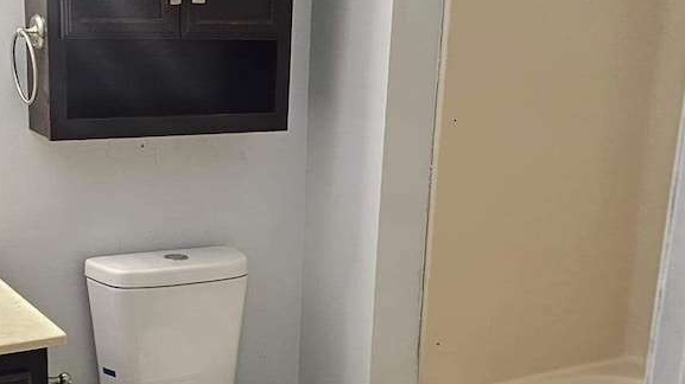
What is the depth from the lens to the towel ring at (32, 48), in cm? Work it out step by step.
Edge pixels: (40, 16), (27, 108)
Actual size across the view ≈ 19.3 cm
Size in the image = √((40 - 27)² + (108 - 16)²) = 93 px
Focal length ≈ 1180 px
Distance = focal length × actual size / size in the image = 1180 × 19.3 / 93 = 244.9 cm
